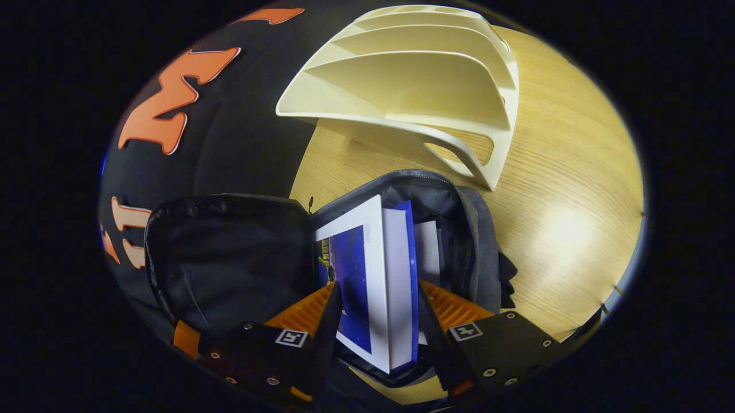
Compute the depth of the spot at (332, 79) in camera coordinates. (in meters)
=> around 0.200 meters
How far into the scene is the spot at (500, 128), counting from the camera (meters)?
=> around 0.182 meters
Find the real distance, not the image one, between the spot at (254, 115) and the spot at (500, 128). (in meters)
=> around 0.580 meters
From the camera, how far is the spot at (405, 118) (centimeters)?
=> around 28.7 centimeters
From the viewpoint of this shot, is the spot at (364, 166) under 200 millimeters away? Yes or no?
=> no
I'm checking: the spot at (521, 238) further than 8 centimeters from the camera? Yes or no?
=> yes
